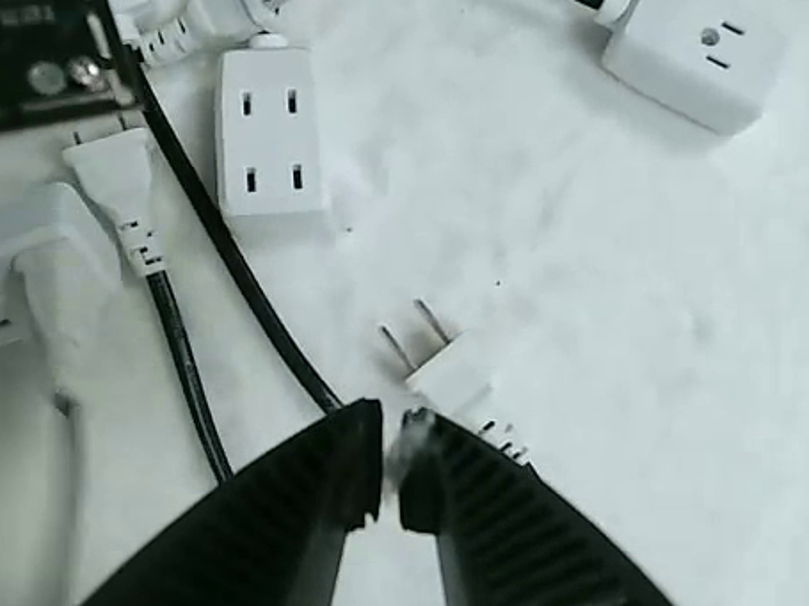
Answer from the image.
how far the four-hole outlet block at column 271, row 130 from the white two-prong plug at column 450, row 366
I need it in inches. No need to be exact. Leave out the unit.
3
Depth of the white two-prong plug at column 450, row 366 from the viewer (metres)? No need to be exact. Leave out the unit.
0.22
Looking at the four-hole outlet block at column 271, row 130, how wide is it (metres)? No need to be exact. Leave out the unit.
0.03
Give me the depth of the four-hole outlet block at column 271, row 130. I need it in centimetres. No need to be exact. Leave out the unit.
21
